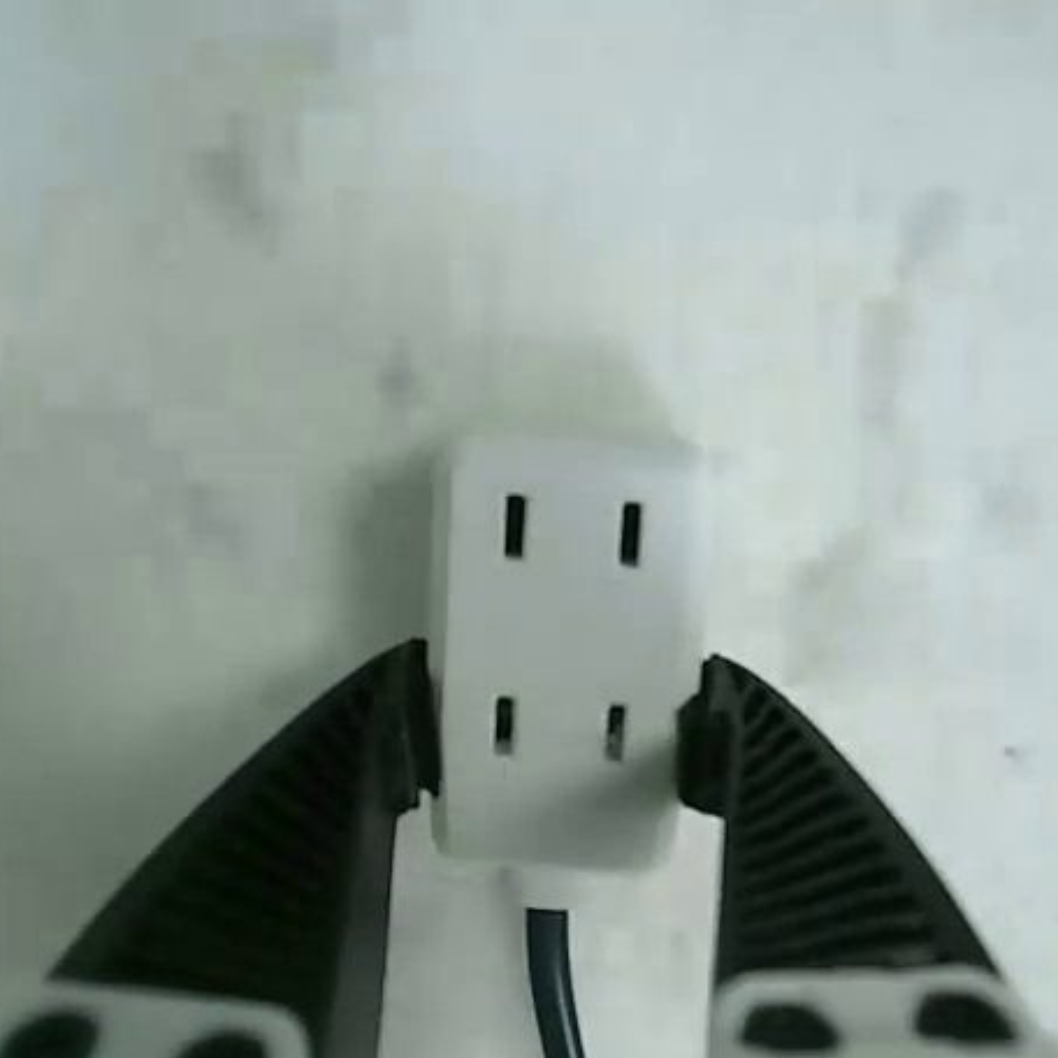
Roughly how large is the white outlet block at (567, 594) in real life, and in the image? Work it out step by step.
Actual size ~ 5.3 cm
Opposite edges: (563, 438), (575, 869)
Size in the image = sqrt((575 - 563)**2 + (869 - 438)**2) = 431 px
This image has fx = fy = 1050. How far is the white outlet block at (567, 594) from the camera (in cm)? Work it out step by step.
Depth = focal length * actual size / size in the image = 1050 * 5.3 / 431 = 12.9 cm
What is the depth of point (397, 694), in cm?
11.9
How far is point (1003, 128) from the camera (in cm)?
13.3
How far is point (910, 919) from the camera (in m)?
0.088
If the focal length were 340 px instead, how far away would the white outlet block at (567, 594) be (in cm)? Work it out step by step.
Depth = focal length * actual size / size in the image = 340 * 5.3 / 431 = 4.2 cm
